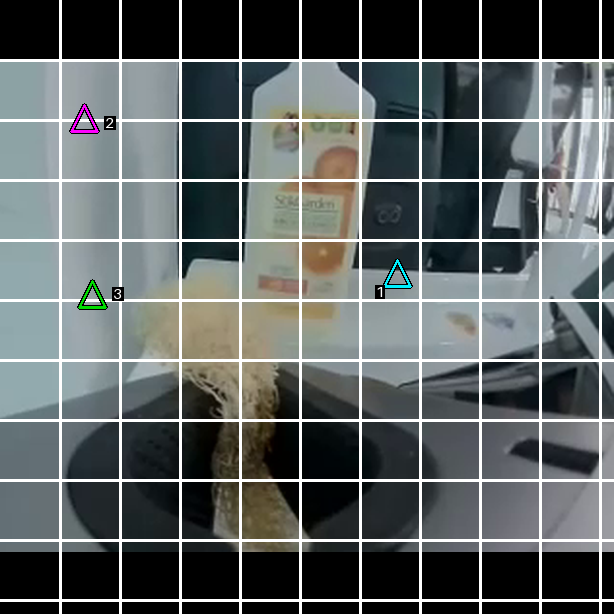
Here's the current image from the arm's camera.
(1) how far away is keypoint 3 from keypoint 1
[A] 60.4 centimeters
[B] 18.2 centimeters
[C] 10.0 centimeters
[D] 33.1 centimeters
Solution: [D] 33.1 centimeters
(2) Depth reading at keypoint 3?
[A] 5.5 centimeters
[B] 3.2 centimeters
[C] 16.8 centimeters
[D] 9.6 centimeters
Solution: [C] 16.8 centimeters
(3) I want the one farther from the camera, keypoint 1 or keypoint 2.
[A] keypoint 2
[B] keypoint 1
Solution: [B] keypoint 1
